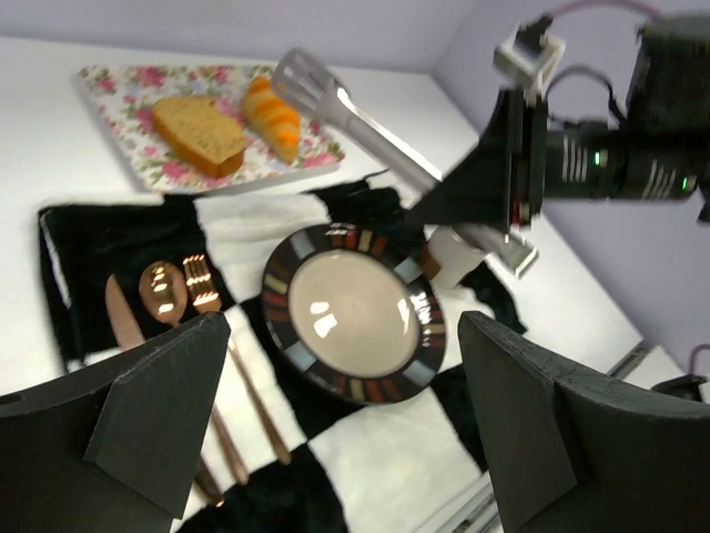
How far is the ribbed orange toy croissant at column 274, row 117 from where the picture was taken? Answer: 58.2 cm
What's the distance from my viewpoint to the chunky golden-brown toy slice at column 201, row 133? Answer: 52.2 cm
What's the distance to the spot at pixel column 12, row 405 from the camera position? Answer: 6.9 cm
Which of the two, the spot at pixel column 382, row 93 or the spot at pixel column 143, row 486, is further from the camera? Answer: The spot at pixel column 382, row 93
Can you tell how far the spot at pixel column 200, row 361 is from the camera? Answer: 12.3 cm
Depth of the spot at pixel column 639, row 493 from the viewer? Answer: 5.8 cm
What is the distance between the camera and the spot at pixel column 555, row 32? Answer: 77.9 cm
